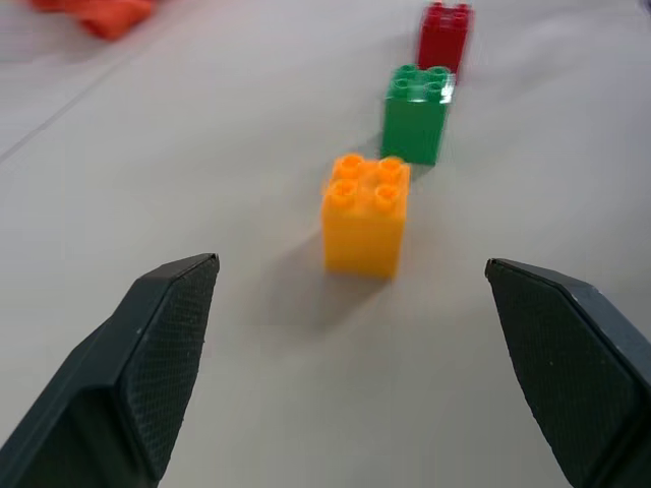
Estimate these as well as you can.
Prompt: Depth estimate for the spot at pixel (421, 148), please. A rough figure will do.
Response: 218 mm, roughly.

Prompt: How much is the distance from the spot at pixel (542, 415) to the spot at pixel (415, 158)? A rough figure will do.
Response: Approximately 169 mm.

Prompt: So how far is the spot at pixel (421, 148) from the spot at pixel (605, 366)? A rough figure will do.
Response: approx 173 mm

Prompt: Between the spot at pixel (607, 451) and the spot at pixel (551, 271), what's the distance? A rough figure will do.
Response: Roughly 37 mm.

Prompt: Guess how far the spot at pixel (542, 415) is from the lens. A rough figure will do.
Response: 76 mm, roughly.

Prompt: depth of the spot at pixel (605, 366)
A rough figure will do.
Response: Around 61 mm.

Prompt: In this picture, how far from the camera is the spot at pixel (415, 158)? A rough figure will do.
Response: 223 mm or so.

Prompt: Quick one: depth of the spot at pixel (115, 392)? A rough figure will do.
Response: Roughly 56 mm from the viewpoint.

